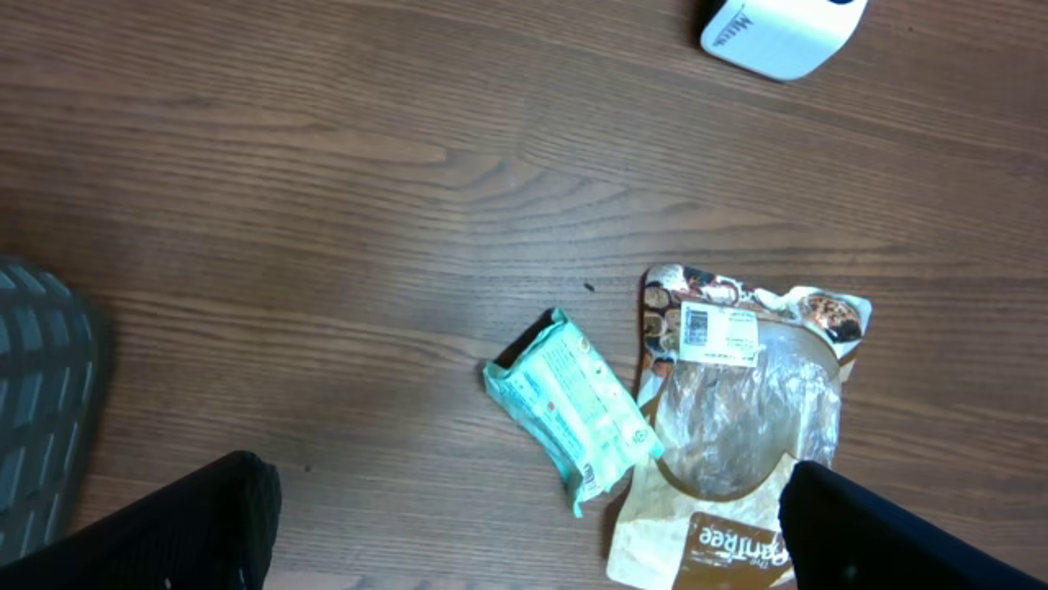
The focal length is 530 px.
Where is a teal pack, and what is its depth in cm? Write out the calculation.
Position in the image: (562, 394)
Endpoints: (534, 436), (615, 377)
Span in the image = √((615 - 534)² + (436 - 377)²) = 100 px
Physical span ≈ 6.5 cm
Depth = focal length × physical span / span in the image = 530 × 6.5 / 100 = 34.5 cm
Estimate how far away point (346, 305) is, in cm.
34.1
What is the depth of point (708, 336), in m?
0.353
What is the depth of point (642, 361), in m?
0.380
